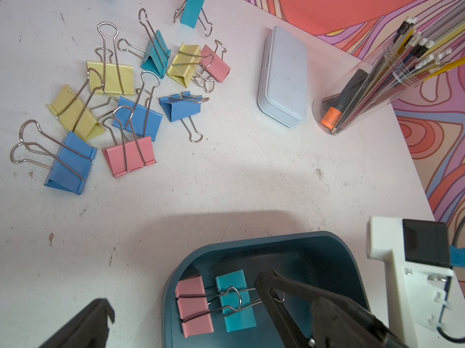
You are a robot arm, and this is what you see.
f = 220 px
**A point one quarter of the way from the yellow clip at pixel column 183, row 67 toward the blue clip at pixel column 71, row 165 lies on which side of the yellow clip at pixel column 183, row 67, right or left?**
left

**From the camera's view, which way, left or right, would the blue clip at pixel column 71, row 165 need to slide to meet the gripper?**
right

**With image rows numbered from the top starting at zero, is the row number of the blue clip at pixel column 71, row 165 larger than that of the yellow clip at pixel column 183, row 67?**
yes

